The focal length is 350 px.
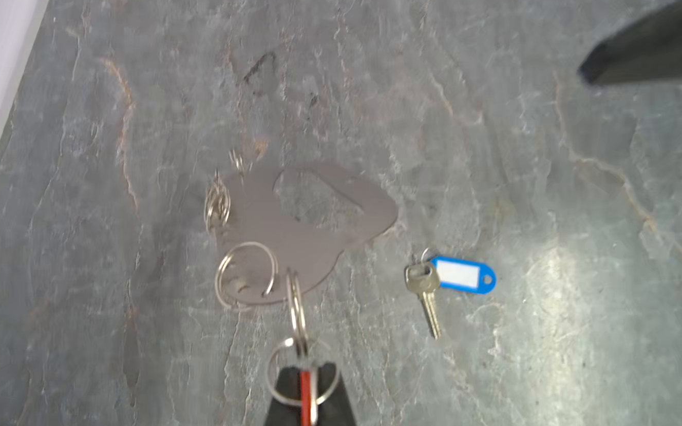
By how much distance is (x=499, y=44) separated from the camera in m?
0.328

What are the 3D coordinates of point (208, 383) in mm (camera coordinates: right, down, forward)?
(-109, 130, 280)

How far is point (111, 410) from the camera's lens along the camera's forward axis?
27.9 cm

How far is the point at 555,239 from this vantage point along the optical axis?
0.950 ft

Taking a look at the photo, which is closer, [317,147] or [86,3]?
[317,147]

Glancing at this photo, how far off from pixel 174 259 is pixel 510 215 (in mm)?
287

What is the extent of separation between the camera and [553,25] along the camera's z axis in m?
0.329

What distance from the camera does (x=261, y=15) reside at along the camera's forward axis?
0.352m

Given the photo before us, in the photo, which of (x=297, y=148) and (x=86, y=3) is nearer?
(x=297, y=148)

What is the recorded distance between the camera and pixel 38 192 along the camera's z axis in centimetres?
32.5

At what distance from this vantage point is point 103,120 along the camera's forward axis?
0.337 m

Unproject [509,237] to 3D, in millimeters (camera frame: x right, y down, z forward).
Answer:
(130, 17, 292)

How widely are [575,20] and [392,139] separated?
7.61 inches

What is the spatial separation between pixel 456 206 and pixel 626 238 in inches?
4.77

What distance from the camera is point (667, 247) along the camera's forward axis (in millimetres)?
285

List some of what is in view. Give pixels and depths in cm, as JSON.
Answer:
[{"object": "red tag", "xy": [305, 414], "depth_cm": 7.7}, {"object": "worktop", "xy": [551, 367], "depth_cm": 27.2}]

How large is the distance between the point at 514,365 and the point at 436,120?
18.9 cm

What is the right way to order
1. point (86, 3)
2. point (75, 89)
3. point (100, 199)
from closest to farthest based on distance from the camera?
1. point (100, 199)
2. point (75, 89)
3. point (86, 3)
